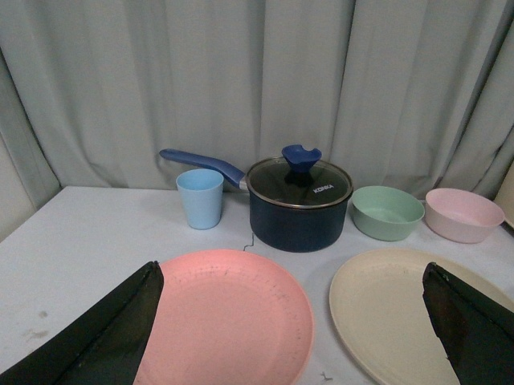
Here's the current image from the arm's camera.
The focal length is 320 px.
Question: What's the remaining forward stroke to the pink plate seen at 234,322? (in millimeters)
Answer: 179mm

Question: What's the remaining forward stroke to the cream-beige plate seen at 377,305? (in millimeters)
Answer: 206mm

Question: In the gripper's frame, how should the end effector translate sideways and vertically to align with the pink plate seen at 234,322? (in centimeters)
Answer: 3.5cm to the left; 25.3cm down

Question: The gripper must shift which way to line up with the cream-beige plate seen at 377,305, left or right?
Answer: right

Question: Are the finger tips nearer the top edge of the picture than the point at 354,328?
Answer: yes

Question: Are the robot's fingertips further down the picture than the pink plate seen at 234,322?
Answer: no

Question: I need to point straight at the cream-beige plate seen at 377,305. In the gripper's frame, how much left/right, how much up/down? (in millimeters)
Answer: 146mm to the right; 254mm down

